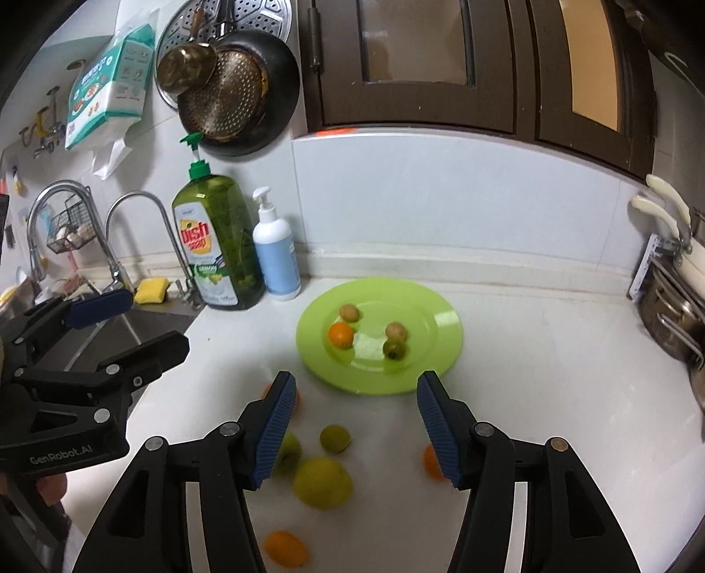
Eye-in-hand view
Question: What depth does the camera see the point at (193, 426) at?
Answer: 260 mm.

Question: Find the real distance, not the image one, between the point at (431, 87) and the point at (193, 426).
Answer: 603 mm.

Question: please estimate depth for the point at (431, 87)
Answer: 333 mm.

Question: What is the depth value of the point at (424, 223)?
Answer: 425 mm.

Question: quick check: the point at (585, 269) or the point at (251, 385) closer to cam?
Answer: The point at (251, 385).

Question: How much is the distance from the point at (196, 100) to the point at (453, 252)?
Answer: 506 mm.

